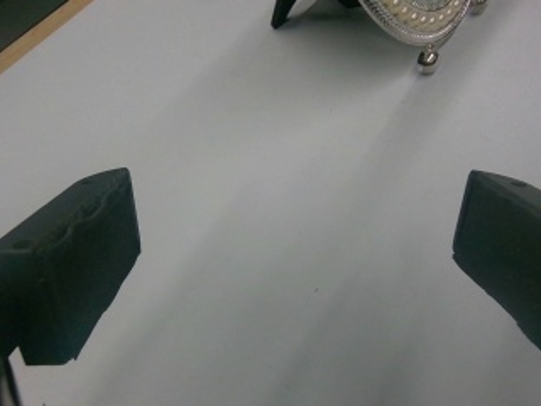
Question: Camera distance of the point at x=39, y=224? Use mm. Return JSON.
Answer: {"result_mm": 68}

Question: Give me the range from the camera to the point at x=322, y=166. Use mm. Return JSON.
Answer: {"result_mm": 182}

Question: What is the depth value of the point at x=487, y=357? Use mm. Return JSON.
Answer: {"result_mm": 122}

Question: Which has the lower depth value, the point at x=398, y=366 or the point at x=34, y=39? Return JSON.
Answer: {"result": "point at x=398, y=366"}

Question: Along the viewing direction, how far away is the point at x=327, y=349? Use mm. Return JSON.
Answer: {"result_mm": 136}

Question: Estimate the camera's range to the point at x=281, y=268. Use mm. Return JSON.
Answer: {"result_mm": 158}

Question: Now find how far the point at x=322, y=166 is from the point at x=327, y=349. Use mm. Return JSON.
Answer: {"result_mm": 86}

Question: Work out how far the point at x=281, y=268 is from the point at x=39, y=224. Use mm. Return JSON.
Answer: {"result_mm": 105}

